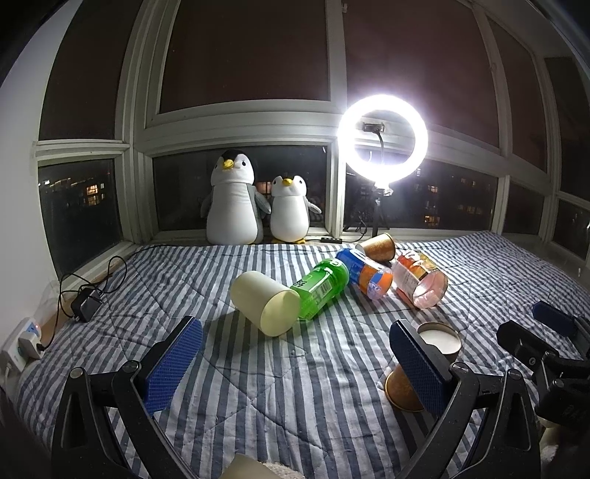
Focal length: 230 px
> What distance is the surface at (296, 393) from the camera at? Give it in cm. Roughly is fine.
22 cm
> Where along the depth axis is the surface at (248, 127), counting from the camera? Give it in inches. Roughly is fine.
24 in
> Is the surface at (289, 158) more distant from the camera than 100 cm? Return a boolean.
false
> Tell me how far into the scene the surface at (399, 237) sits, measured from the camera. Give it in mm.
776 mm
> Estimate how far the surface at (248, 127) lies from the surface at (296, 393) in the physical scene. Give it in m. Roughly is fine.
0.68 m
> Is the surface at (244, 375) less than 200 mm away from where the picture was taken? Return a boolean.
false
